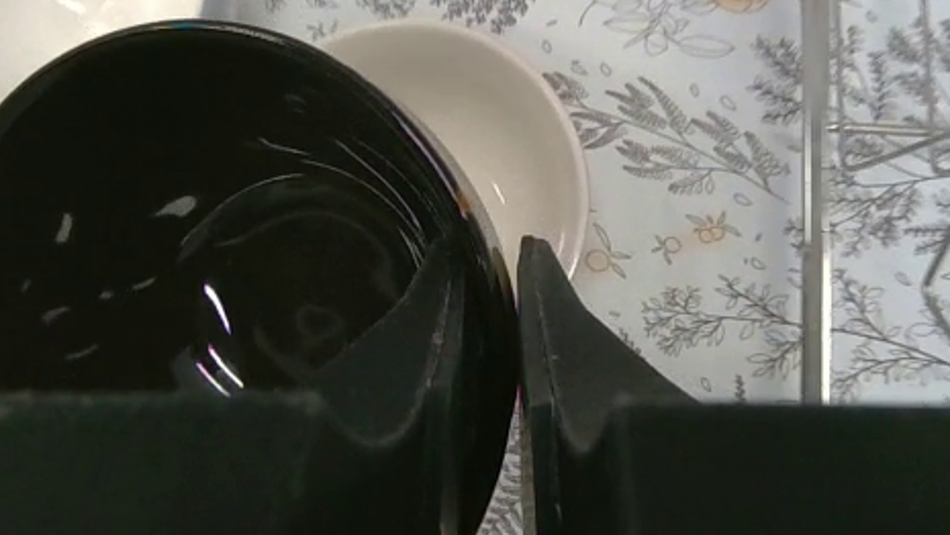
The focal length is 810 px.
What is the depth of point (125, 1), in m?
0.33
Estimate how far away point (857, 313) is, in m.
0.28
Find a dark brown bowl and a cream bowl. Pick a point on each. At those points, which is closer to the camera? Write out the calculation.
Dark brown bowl: at (176, 209), depth ≈ 17.0 cm
Cream bowl: at (491, 137), depth ≈ 27.4 cm
Compare the depths: 17.0 < 27.4
Closer: dark brown bowl
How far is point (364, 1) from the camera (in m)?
0.33
